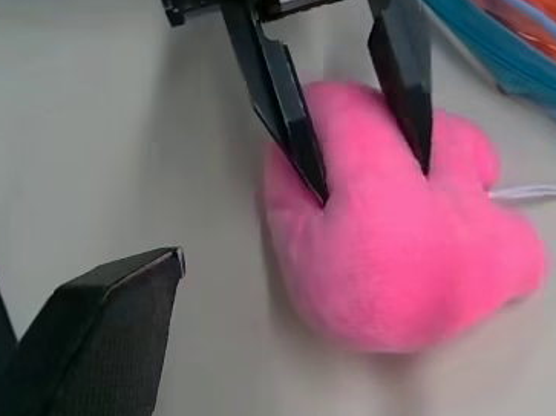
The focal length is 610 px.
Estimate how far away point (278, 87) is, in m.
0.181
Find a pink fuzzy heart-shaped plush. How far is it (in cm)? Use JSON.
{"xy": [411, 254], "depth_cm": 16.8}
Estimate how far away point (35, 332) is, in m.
0.066
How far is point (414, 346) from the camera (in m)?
0.176
